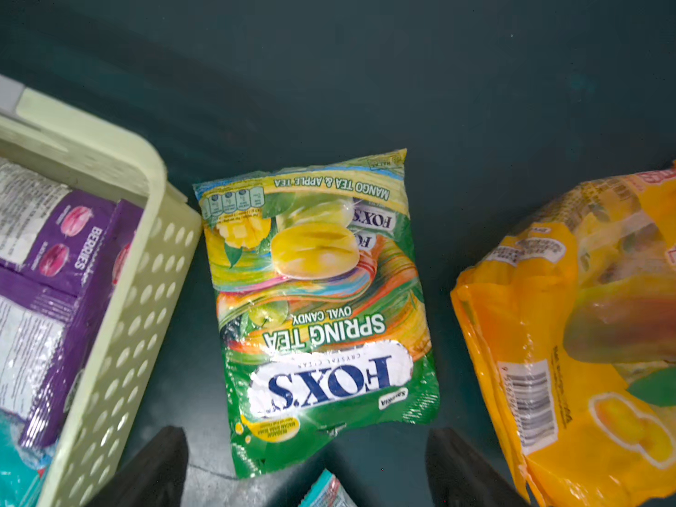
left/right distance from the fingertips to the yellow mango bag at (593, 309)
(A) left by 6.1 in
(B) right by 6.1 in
B
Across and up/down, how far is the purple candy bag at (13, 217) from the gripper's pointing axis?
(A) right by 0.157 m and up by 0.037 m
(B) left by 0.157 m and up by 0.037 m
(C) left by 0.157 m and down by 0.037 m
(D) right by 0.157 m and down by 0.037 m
B
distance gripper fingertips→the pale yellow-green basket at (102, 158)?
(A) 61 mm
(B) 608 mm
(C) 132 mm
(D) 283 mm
C
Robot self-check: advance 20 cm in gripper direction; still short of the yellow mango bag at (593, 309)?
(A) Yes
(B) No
B
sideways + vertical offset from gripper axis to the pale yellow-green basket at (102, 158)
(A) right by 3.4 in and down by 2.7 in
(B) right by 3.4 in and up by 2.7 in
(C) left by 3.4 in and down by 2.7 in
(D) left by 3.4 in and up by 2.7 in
D
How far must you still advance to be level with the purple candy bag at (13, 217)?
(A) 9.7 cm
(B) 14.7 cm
A
